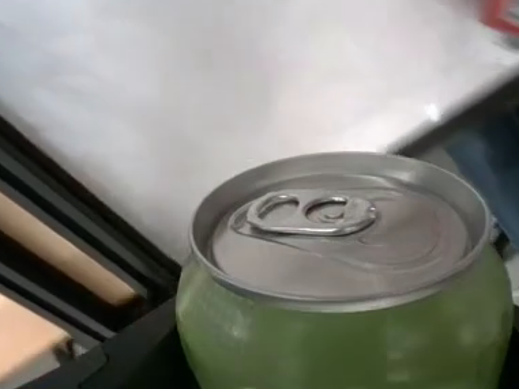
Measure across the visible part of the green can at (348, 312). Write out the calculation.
True size ≈ 6.0 cm
Endpoints: (176, 312), (512, 312)
Size in pixels = 512 - 176 = 336 px
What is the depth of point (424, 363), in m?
0.069
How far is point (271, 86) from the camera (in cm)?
22.1
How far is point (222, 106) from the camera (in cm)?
22.3
